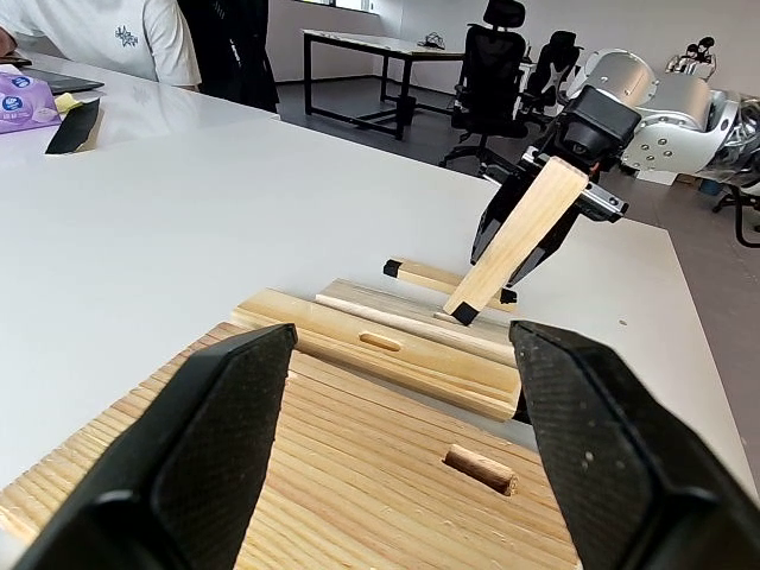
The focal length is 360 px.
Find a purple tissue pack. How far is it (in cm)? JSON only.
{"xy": [27, 106], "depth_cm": 50.5}
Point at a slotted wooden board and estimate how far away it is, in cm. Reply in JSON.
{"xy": [360, 493], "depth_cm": 17.4}
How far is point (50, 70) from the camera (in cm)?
79.1
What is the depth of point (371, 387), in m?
0.224
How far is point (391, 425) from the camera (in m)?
0.205
